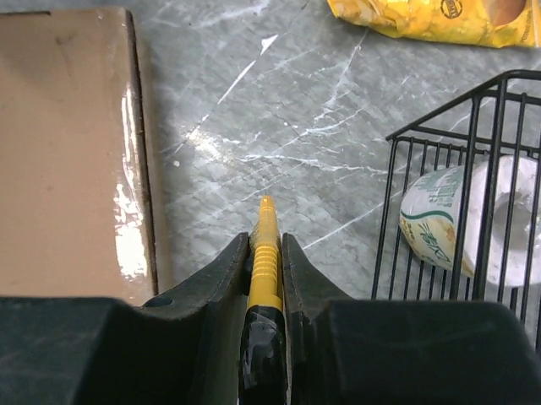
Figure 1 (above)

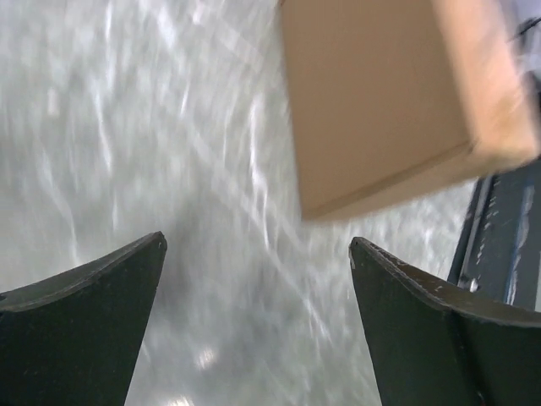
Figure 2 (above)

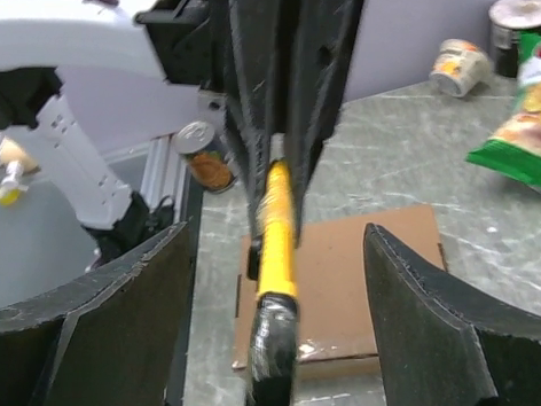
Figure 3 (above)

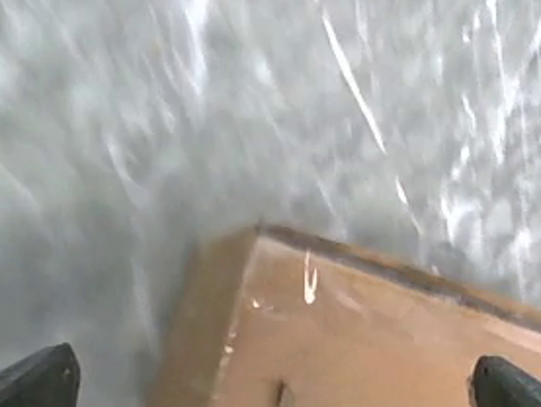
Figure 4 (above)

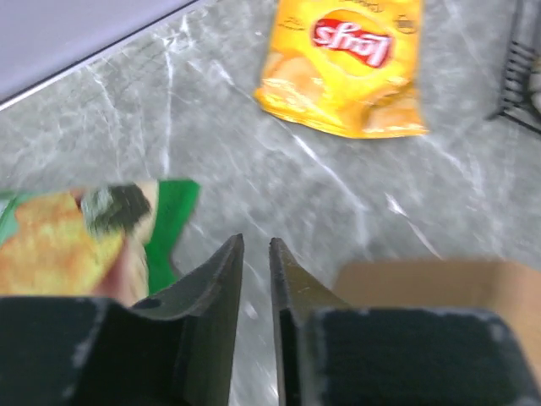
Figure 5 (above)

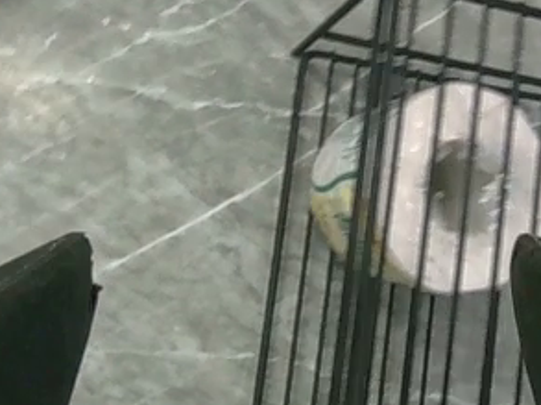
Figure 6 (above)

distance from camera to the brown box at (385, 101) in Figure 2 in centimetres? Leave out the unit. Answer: 23.6
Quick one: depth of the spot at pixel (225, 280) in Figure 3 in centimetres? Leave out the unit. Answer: 68.3
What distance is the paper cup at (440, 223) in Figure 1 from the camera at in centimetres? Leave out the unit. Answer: 26.9
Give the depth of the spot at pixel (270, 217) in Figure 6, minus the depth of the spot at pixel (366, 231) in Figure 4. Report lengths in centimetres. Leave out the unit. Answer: 10.1
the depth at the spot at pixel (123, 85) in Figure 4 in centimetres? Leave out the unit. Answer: 29.6
